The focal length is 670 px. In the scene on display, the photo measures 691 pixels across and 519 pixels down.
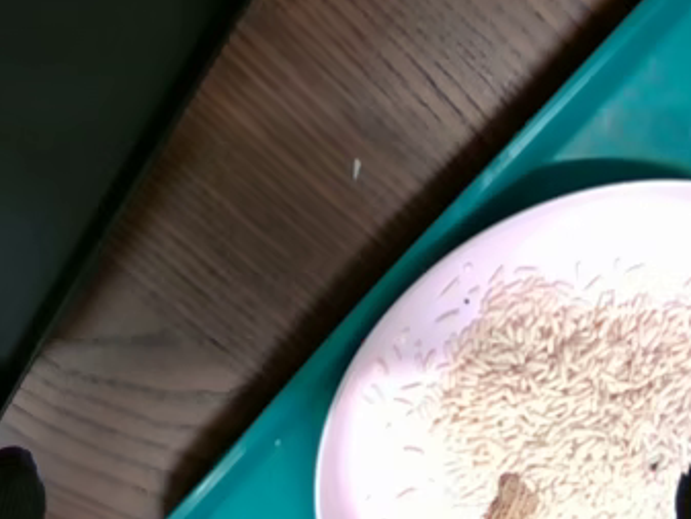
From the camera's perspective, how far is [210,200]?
0.192m

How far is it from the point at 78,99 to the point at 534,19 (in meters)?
0.126

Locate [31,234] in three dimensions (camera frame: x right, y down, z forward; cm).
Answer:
(-8.9, -0.7, 19.0)

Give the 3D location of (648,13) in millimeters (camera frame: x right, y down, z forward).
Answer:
(79, -64, 168)

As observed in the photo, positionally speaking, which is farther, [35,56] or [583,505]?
[583,505]

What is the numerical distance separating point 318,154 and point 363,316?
0.048m

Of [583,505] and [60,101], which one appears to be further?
[583,505]

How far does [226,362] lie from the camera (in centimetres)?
20.7

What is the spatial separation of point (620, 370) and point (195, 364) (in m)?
0.130

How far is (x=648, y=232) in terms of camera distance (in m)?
0.187

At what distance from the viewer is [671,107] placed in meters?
0.188

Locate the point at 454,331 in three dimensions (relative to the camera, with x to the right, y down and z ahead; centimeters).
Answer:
(3.1, 2.1, 19.1)

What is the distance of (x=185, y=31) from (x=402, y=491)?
148 mm

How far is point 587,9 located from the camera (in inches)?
7.12

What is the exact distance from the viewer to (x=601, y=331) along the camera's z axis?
196mm

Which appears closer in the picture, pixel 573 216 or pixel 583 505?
pixel 573 216

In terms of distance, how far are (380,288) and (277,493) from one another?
81mm

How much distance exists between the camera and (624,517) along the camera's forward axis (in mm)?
216

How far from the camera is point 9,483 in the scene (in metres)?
0.088

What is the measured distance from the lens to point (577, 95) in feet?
0.572

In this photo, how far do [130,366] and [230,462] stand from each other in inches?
1.68
